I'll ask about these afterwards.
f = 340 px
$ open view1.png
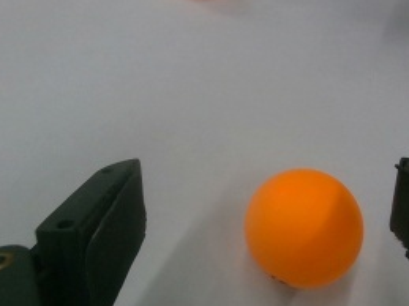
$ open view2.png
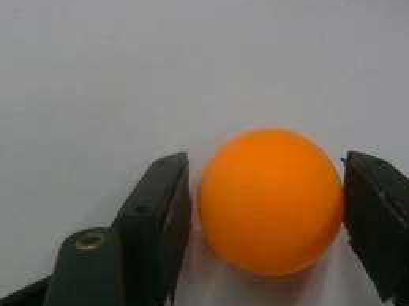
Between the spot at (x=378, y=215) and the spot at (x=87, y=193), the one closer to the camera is the spot at (x=378, y=215).
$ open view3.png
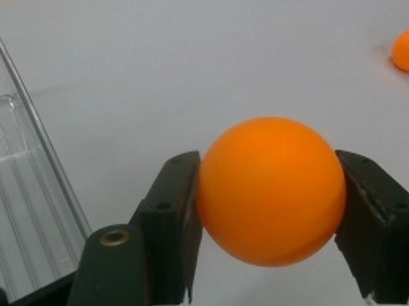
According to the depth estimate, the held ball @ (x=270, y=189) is 6.6 cm from the camera.
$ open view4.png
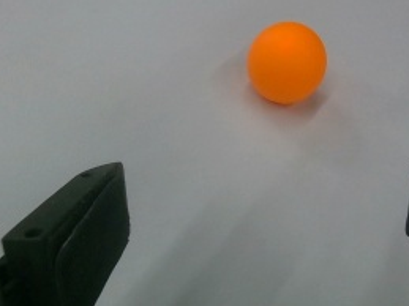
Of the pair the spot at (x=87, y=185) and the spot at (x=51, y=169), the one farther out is the spot at (x=51, y=169).
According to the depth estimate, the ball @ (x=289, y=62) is 15.5 cm from the camera.
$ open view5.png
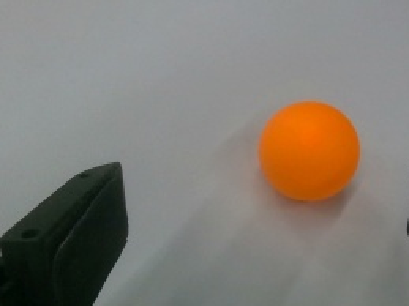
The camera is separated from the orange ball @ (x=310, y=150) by 11.8 cm.
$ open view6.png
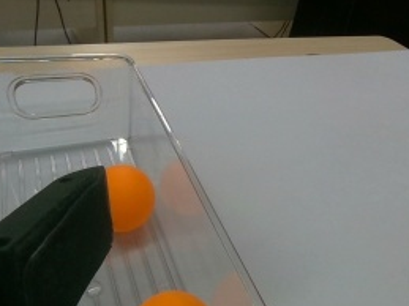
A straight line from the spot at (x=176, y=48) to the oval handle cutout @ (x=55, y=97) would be 20.4 cm long.
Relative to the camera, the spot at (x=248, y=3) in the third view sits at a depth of 36.6 cm.
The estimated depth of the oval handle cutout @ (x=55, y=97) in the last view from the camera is 31.4 cm.
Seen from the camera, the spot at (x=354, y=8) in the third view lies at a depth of 39.3 cm.
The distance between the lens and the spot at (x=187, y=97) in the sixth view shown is 34.5 cm.
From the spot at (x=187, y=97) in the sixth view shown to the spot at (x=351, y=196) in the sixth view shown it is 18.0 cm.
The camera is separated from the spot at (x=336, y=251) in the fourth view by 13.4 cm.
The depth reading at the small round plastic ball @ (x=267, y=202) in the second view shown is 7.4 cm.
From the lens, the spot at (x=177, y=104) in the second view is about 14.1 cm away.
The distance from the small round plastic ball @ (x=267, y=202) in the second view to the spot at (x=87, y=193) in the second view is 6.8 cm.
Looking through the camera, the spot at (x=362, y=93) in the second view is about 15.4 cm away.
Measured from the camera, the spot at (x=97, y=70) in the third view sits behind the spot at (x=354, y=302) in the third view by 9.0 cm.
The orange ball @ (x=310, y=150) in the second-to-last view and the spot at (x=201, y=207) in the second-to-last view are 5.0 cm apart.
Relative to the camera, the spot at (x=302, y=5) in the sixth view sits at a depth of 131.0 cm.
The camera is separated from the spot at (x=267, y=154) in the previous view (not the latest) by 12.8 cm.
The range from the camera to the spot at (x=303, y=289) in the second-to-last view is 12.1 cm.
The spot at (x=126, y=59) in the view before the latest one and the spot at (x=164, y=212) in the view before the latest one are 9.8 cm apart.
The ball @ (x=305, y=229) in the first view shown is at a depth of 10.2 cm.
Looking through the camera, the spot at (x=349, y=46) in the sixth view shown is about 57.8 cm away.
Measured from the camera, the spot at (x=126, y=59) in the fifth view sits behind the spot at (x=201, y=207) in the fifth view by 5.5 cm.
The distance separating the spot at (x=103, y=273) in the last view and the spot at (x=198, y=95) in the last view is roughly 20.5 cm.
